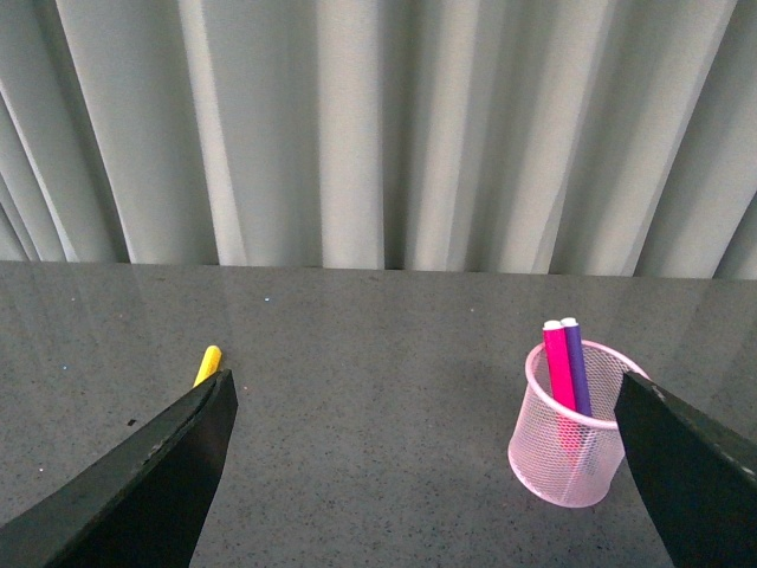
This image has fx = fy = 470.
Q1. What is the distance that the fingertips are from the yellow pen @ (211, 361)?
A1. approx 406 mm

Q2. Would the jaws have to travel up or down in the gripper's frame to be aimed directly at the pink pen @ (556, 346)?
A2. In the tool frame, the vertical direction toward the pink pen @ (556, 346) is down.

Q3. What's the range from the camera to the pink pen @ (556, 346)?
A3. Estimated at 329 mm.

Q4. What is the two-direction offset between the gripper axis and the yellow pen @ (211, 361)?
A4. Go 173 mm to the left and 224 mm down.

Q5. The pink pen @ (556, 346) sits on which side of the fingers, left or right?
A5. From what I can see, right.

